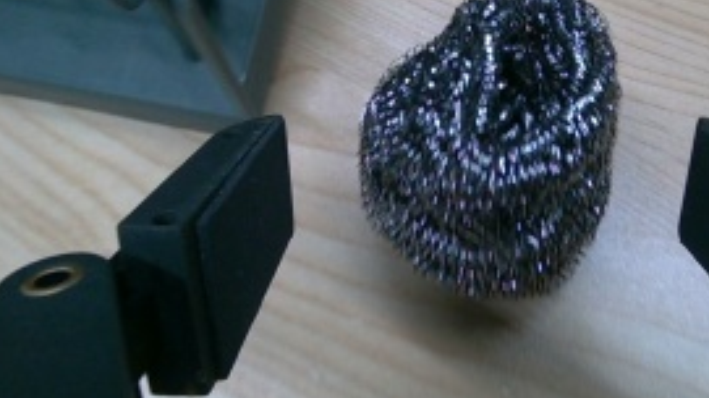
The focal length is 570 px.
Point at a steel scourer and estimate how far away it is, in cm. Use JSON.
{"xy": [490, 140], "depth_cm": 10.6}
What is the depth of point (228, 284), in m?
0.074
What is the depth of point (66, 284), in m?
0.062
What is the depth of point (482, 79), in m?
0.111
